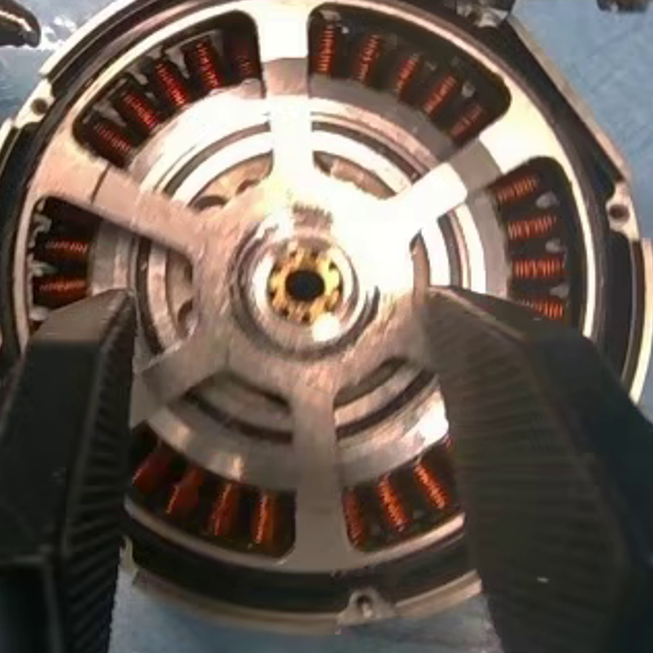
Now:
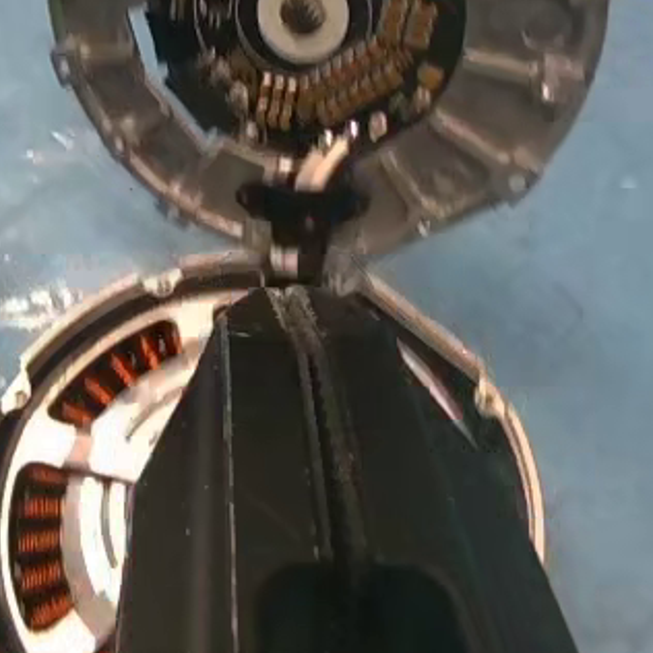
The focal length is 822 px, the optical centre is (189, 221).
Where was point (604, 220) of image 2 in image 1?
out of view
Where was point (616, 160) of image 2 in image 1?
out of view
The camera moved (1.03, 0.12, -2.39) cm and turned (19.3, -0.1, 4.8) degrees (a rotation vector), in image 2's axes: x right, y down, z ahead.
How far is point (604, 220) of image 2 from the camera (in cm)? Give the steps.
In image 1: out of view, so can't triangulate
Depth ~ 20.2 cm
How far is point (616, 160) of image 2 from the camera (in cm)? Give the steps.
In image 1: out of view, so can't triangulate
Depth ~ 21.4 cm
